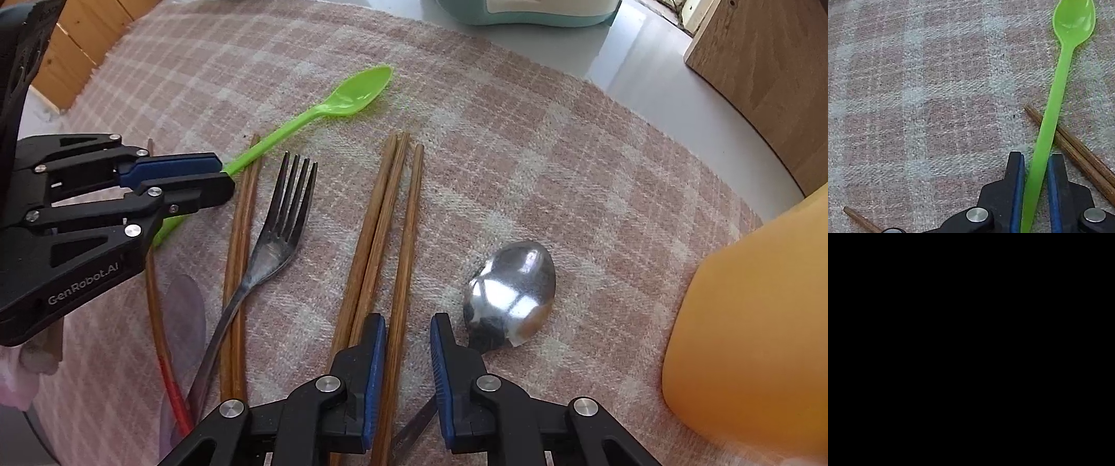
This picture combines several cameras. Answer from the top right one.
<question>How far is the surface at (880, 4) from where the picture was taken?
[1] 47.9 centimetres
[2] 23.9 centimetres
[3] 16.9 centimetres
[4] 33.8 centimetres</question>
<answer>3</answer>
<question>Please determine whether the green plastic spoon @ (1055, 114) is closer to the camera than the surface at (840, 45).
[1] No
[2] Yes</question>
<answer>2</answer>
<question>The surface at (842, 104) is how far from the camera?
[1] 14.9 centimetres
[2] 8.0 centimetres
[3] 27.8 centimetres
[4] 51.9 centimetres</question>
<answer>1</answer>
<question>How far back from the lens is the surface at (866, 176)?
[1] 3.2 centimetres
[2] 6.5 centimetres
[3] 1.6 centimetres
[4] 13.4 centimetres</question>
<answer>4</answer>
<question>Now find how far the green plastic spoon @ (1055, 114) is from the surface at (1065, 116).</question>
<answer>0.8 centimetres</answer>
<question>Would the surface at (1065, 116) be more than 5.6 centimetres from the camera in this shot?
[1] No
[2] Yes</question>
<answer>2</answer>
